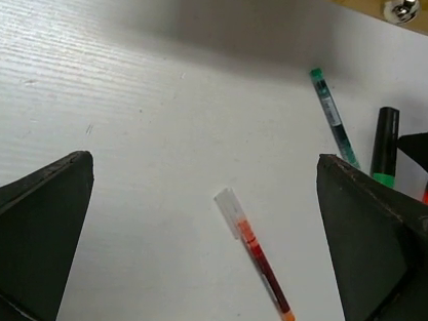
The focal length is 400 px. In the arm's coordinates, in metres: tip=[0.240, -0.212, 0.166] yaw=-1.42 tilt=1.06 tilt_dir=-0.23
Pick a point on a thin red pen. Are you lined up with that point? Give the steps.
Thin red pen: pixel (258, 256)
Where the gripper would land if lowered vertically: (87, 151)
Gap right in the image ≈ 0.142 m
Gap up in the image ≈ -0.090 m
Image right, in the arm's axes = (cos(yaw), sin(yaw)) = (cos(-1.42), sin(-1.42)) = (0.150, -0.989)
Image up, in the arm's axes = (-sin(yaw), cos(yaw)) = (0.989, 0.150)
Move = gap right × image right + gap up × image up = 0.142 × (0.150, -0.989) + (-0.090) × (0.989, 0.150) = (-0.068, -0.154) m
Goal = tip + move = (0.240, -0.212) + (-0.068, -0.154) = (0.172, -0.366) m
Length of the move = √((-0.068)² + (-0.154)²) = 0.168 m
Lined up (within 0.02 m)? 0.168 ≥ 0.02, so no
